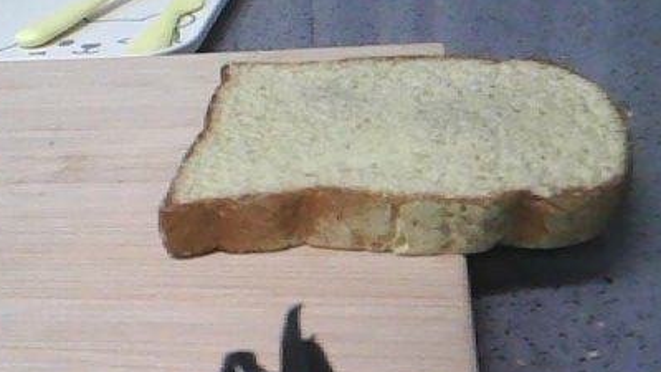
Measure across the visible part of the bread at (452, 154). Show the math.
Physical size ≈ 13.7 cm
Opposite edges: (185, 156), (630, 154)
Apparent size = sqrt((630 - 185)^2 + (156 - 154)^2) = 445 px
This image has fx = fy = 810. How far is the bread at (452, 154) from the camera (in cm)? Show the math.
Distance = focal length * physical size / apparent size = 810 * 13.7 / 445 = 24.9 cm
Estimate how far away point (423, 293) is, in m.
0.221
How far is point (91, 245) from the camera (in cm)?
26.0
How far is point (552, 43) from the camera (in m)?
0.413
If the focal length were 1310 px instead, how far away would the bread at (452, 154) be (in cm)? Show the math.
Distance = focal length * physical size / apparent size = 1310 * 13.7 / 445 = 40.3 cm
